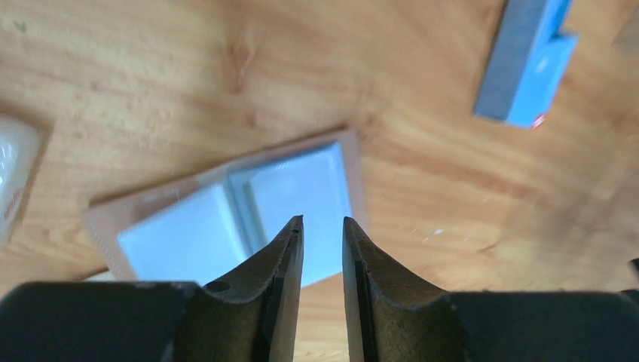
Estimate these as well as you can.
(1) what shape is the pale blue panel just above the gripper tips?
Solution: roughly rectangular
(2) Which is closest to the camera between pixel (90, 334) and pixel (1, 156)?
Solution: pixel (90, 334)
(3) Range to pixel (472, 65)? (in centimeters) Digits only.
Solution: 23.2
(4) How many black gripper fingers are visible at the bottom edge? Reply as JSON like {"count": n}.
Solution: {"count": 2}
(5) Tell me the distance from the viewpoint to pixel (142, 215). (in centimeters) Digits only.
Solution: 18.5
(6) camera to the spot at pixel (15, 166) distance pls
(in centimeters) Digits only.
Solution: 13.5
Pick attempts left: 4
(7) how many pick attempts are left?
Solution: There are 4 pick attempts left.
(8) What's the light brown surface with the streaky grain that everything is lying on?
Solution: It's a wooden surface, probably a tabletop.
